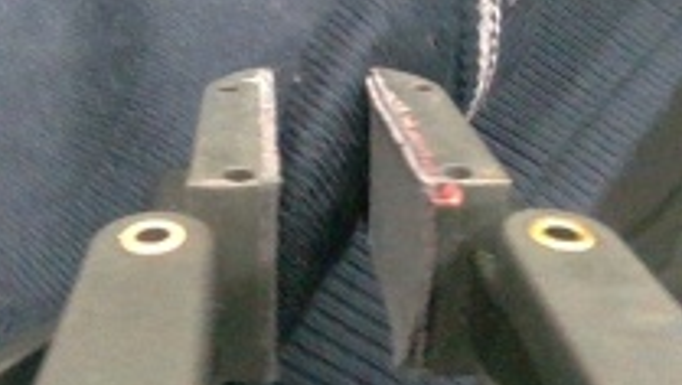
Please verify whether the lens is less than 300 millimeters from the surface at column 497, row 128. Yes
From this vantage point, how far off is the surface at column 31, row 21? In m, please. About 0.164 meters
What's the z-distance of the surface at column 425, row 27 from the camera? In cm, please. About 14.5 centimeters
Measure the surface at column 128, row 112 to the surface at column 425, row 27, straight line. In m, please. About 0.067 meters
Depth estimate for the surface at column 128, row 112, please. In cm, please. About 15.5 centimeters
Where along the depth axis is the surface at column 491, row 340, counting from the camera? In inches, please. About 3.1 inches
